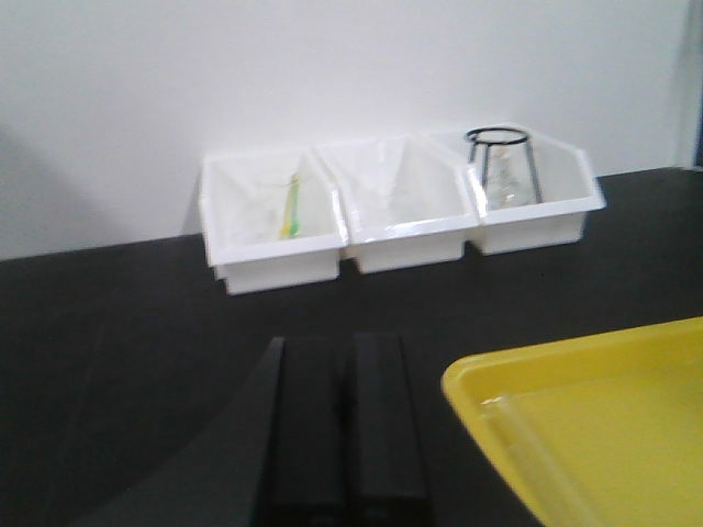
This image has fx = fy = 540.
Looking through the camera, pixel column 99, row 141 is about seventy-four centimetres away.
Looking through the camera, pixel column 665, row 453 is about thirty-nine centimetres away.
Looking through the camera, pixel column 394, row 227 is about sixty-two centimetres away.
Looking through the camera, pixel column 565, row 78 is about eighty-four centimetres away.
Looking through the camera, pixel column 391, row 47 is about seventy-seven centimetres away.
Looking through the camera, pixel column 85, row 199 is about seventy-seven centimetres away.
Judging by eye, pixel column 545, row 234 is sixty-nine centimetres from the camera.
The distance separating pixel column 665, row 453 and pixel column 545, row 234 is roughly thirty-four centimetres.
